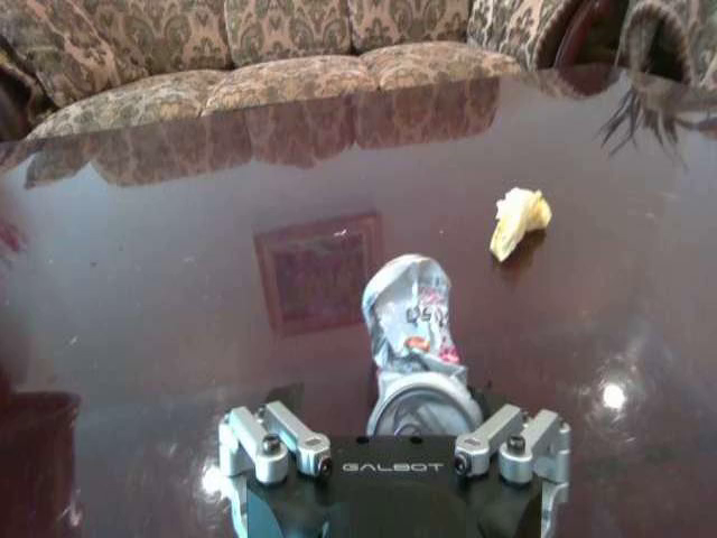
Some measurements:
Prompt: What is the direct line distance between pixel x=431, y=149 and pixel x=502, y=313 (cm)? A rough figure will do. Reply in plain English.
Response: A string stretched from pixel x=431, y=149 to pixel x=502, y=313 would measure 33cm.

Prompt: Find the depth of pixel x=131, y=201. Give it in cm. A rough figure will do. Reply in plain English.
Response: The camera is separated from pixel x=131, y=201 by 54cm.

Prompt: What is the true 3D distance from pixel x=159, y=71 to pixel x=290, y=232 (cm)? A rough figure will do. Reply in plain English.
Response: The Euclidean distance from pixel x=159, y=71 to pixel x=290, y=232 measures 151cm.

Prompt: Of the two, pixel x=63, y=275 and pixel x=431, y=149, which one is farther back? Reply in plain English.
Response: Between pixel x=63, y=275 and pixel x=431, y=149, the more distant from the lens is pixel x=431, y=149.

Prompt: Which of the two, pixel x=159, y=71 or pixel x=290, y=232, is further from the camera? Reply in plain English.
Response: From the camera's viewpoint, the farther of pixel x=159, y=71 and pixel x=290, y=232 is pixel x=159, y=71.

